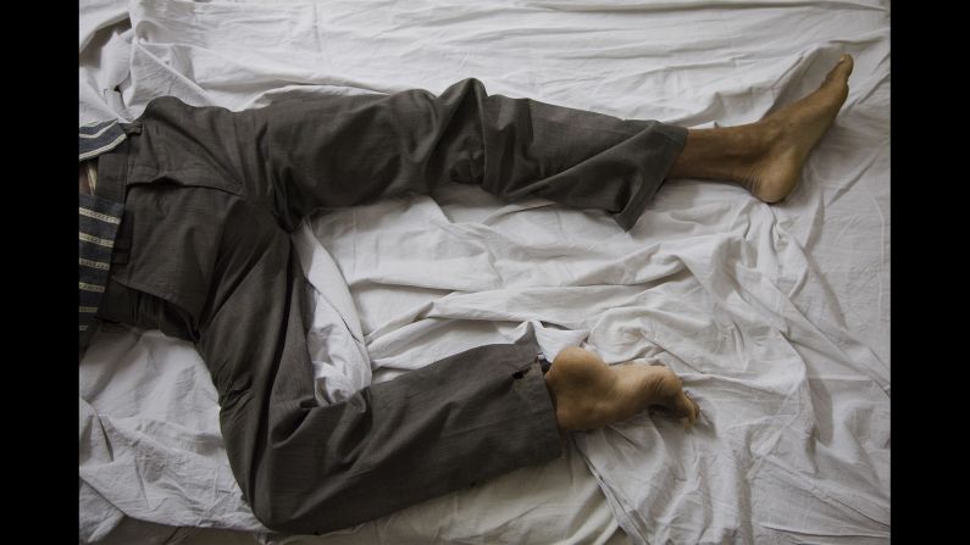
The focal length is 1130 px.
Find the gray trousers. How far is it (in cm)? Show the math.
Position in the image: (255, 279)
Edge pixels: (104, 318), (660, 182)
Size in the image = sqrt((660 - 104)**2 + (318 - 182)**2) = 572 px
Actual size ~ 97.0 cm
Depth = focal length * actual size / size in the image = 1130 * 97.0 / 572 = 191.6 cm
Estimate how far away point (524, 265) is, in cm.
203.8
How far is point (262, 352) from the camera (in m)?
1.892
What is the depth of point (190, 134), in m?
1.968
